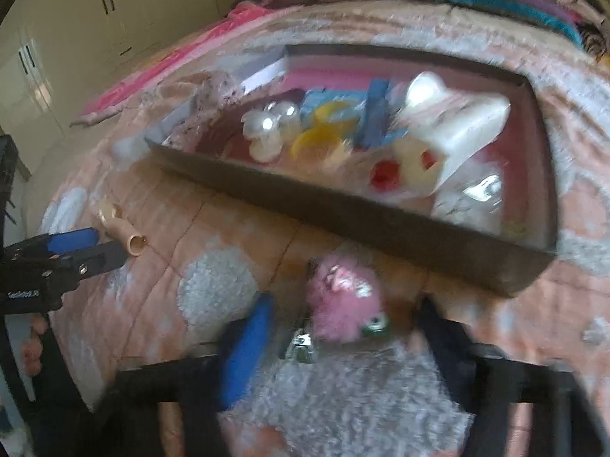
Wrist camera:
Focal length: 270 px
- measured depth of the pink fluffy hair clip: 101mm
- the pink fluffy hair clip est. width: 29mm
